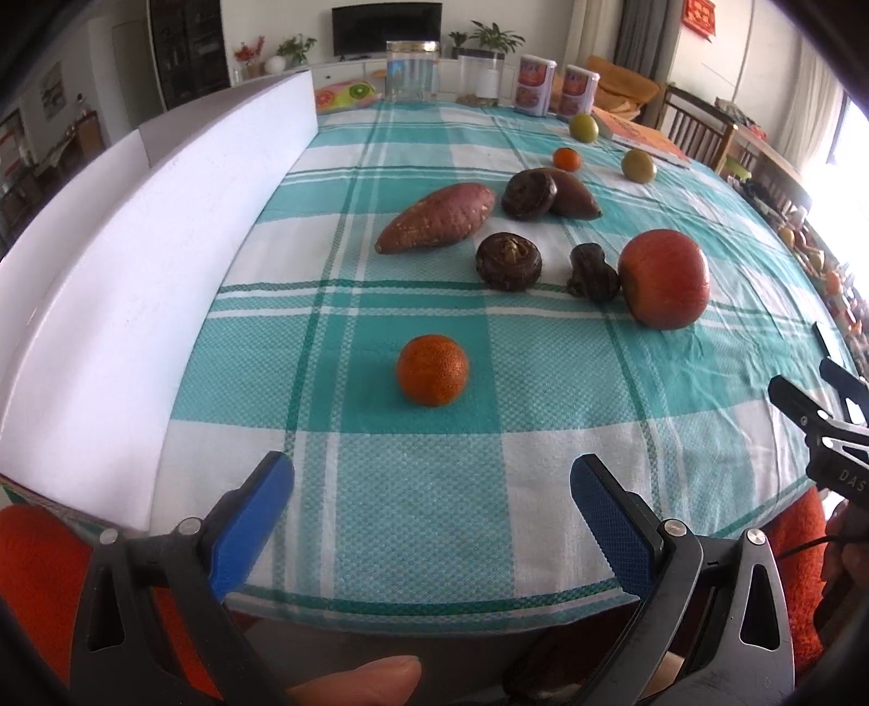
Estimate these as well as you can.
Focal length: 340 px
The photo shows the red apple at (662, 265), relative to the small orange at (433, 371), on the right.
Horizontal move in the image needed to bring the red apple to the sweet potato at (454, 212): left.
The vertical direction in the picture that takes the sweet potato to the small orange at (433, 371) is down.
